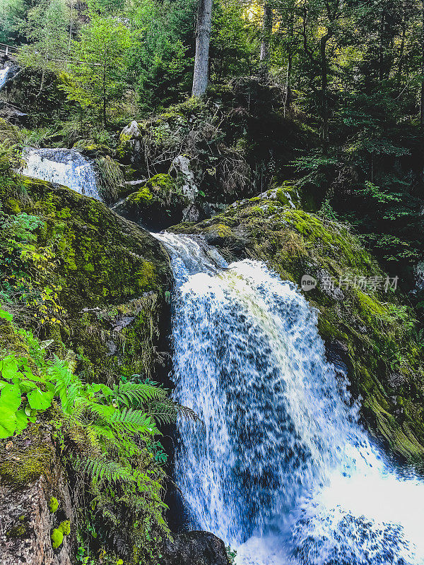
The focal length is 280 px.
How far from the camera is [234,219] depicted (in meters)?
7.46

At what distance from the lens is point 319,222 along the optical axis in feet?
25.8

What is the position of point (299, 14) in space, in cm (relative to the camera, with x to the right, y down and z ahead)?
(286, -873, 926)

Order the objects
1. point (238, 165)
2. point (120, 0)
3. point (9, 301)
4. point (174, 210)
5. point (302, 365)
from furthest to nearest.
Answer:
point (120, 0), point (238, 165), point (174, 210), point (302, 365), point (9, 301)

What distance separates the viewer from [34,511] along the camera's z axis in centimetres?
117

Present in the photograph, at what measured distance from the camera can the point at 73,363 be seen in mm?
2635

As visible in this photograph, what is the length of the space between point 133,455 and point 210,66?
13.9 m

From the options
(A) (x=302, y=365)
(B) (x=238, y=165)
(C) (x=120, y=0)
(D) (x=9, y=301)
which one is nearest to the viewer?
(D) (x=9, y=301)

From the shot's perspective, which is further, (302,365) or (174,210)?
(174,210)

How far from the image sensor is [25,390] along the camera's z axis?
140 centimetres

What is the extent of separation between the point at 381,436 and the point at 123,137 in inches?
390

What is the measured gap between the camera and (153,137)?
892 centimetres

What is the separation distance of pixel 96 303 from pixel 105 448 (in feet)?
6.13

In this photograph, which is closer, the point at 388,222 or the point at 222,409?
the point at 222,409

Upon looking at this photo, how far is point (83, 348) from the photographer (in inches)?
118

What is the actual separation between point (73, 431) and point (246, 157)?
10.1 meters

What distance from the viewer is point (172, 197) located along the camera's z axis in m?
8.12

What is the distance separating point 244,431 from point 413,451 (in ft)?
10.4

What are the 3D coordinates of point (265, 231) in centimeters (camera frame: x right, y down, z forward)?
(129, -124, 687)

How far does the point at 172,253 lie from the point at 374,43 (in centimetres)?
1143

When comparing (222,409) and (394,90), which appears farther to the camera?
(394,90)

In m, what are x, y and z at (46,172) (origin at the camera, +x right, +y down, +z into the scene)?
(-4.15, -2.76, 7.15)

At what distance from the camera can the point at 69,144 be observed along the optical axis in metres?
9.71
